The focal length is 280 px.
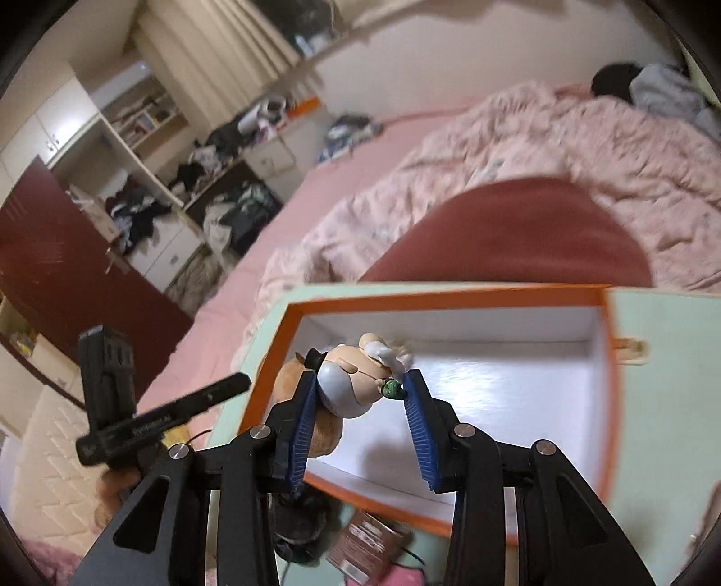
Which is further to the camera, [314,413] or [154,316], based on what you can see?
[154,316]

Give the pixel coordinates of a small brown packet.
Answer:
(365,546)

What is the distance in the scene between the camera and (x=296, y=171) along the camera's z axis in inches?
51.77

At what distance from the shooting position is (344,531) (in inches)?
5.69

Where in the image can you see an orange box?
(604, 316)

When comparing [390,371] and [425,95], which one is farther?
[425,95]

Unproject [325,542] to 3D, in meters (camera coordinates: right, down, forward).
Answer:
(-0.026, 0.175, 0.148)

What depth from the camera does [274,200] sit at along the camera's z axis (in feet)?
5.275

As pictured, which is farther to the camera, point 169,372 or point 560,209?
point 169,372

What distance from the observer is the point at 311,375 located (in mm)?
113

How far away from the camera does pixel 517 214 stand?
0.742ft

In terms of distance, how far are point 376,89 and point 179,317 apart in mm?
1731

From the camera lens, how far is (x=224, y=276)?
1.853m

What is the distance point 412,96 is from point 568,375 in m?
1.398

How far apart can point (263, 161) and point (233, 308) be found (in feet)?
3.170

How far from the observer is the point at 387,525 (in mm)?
136

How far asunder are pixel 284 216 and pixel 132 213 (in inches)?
52.51

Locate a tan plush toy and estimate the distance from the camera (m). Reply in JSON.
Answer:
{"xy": [347, 388], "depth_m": 0.112}

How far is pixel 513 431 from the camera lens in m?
0.147

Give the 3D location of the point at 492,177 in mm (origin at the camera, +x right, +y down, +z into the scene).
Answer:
(239, -232, 423)
